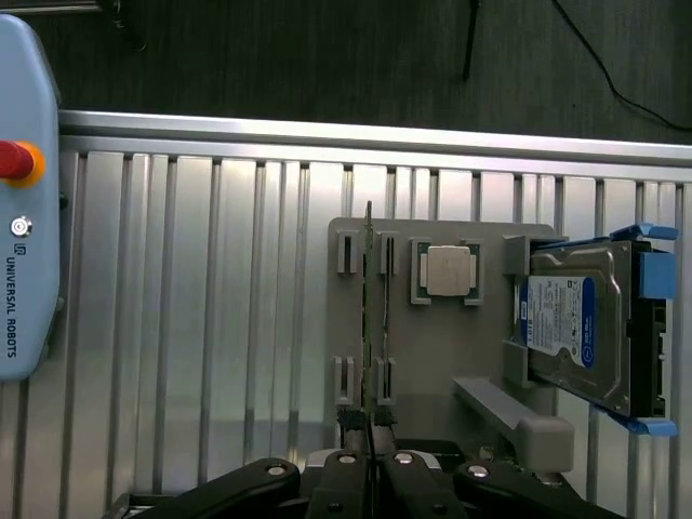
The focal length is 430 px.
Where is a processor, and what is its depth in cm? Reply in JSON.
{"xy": [449, 271], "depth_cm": 37.2}
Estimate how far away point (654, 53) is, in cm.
132.5
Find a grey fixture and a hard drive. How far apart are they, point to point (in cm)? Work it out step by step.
Grey fixture: pixel (433, 369), depth ≈ 38.2 cm
Hard drive: pixel (573, 325), depth ≈ 29.2 cm
Offset across the image ≈ 9.4 cm
Depth offset = 38.2 − 29.2 = 9.0 cm
Total distance = √(offset across the image² + depth offset²) = √(9.4² + 9.0²) = 13.0 cm
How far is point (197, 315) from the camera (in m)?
0.38
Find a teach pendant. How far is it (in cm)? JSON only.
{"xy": [22, 216], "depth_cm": 33.3}
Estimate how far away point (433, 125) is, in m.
1.25
